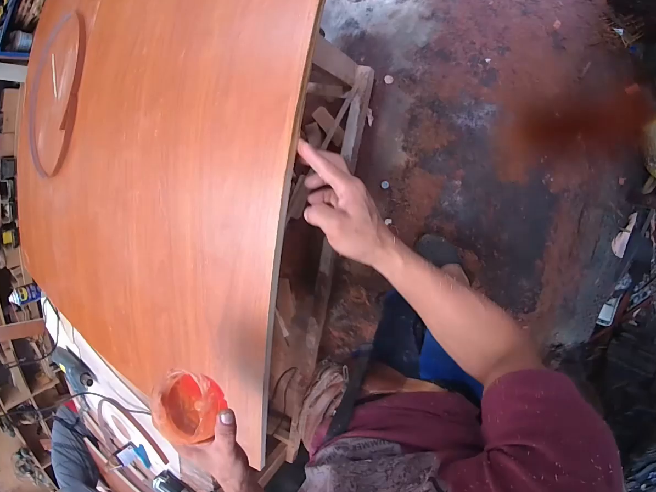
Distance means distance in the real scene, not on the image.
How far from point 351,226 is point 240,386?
31.9 centimetres

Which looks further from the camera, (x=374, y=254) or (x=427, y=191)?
(x=427, y=191)

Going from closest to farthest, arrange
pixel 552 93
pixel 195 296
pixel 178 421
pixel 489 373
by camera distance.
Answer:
pixel 178 421 < pixel 489 373 < pixel 195 296 < pixel 552 93

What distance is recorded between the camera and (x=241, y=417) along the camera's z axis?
0.507m

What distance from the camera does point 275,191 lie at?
0.384 metres

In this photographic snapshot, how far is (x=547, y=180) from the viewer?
3.238 ft

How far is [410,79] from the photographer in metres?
1.091

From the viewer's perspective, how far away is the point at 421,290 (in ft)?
1.244

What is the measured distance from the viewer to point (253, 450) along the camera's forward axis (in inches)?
20.52

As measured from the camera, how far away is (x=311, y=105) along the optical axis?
1.237 meters

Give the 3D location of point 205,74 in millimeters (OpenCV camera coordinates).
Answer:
(-168, -225, 390)

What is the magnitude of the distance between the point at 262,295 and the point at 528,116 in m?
1.067

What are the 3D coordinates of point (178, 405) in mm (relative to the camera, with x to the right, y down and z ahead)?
(-178, 189, 341)

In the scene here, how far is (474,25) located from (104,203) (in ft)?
4.177

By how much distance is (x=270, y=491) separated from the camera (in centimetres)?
169.0

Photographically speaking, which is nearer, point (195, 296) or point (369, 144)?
point (195, 296)

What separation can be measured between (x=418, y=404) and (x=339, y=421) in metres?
0.114

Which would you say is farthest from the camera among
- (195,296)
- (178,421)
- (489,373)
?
(195,296)

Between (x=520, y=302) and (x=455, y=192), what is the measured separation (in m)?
0.522

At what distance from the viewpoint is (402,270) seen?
376 mm

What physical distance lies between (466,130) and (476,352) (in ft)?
3.060

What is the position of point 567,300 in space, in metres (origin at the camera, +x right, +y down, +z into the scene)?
(0.924, 0.230, 1.067)
